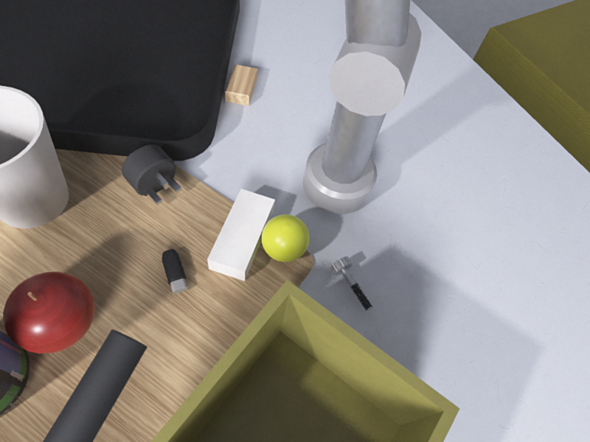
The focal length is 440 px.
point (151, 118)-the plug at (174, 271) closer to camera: the plug at (174, 271)
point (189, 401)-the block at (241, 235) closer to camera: point (189, 401)
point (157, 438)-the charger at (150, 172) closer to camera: point (157, 438)
